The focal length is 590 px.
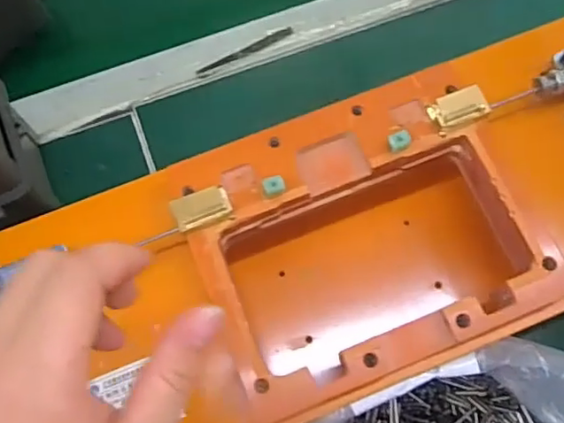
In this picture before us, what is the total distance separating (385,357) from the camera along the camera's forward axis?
0.327 metres

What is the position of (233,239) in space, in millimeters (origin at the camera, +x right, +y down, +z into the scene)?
(-30, 17, 364)

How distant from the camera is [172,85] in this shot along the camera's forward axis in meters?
0.494

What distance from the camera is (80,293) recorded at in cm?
19.6

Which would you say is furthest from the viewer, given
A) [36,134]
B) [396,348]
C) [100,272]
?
[36,134]

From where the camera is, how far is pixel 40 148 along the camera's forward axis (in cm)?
47.0

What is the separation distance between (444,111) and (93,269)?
23.7 centimetres

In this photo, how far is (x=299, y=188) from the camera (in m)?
0.351

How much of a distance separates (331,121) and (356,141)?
20 millimetres

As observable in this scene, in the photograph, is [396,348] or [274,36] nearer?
[396,348]

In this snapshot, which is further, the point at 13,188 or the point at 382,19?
the point at 382,19

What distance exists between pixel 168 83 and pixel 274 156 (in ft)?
0.585

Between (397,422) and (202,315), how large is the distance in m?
0.196

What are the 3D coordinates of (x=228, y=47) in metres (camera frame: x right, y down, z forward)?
(-0.045, -0.139, 0.501)

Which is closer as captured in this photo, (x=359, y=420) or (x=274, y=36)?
(x=359, y=420)

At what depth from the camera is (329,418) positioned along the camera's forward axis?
35.0 centimetres

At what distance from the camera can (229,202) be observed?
13.53 inches

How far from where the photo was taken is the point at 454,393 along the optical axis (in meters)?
0.361

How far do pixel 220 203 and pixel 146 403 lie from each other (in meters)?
0.160

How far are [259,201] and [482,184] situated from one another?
138mm

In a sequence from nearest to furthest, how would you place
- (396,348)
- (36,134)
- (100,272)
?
(100,272), (396,348), (36,134)

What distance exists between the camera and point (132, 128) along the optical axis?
1.576 ft

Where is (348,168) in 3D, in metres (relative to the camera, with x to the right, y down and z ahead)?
(0.041, -0.026, 0.362)
